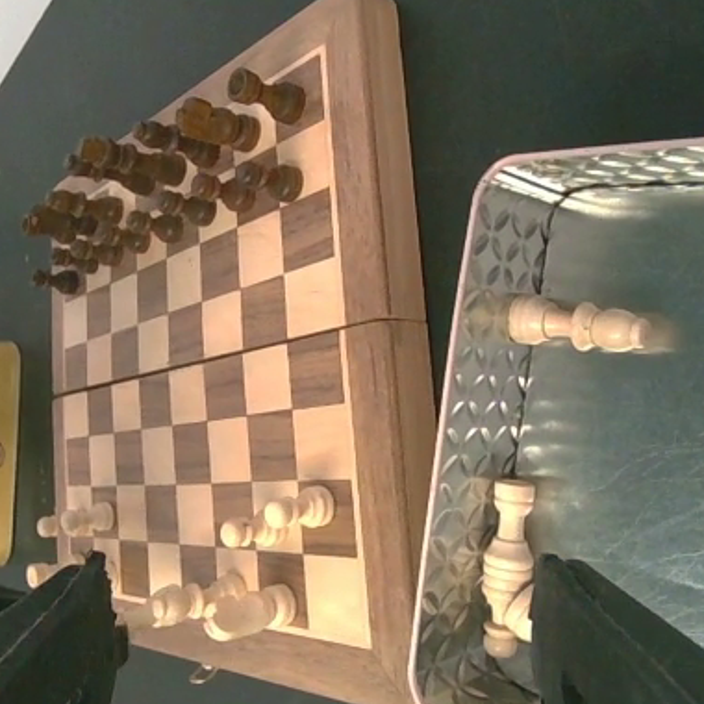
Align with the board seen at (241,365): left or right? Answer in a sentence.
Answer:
Relative to the gripper, the board seen at (241,365) is on the left.
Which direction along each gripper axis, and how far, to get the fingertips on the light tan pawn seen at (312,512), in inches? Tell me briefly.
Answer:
Go 0.1 inches left, 4.2 inches down and 6.0 inches forward.
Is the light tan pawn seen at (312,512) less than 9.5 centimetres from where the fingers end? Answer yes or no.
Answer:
No.
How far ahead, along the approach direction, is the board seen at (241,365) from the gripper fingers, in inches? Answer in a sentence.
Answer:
The along-axis distance from the fingertips to the board seen at (241,365) works out to 8.7 inches.
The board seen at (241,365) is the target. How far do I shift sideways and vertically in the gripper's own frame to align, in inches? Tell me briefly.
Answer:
Go 1.3 inches left and 3.1 inches down.
